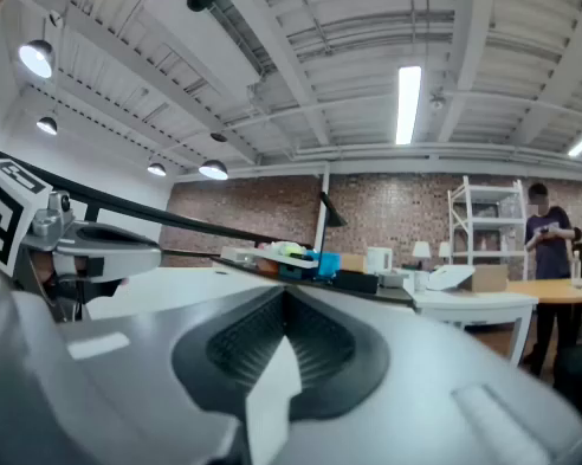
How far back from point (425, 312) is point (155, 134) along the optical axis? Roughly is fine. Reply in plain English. That's about 2.7 m.
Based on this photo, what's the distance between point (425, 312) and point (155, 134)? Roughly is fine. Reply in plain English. Somewhere around 5.4 m.
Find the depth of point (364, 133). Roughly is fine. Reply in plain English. Depth: 2.7 m.
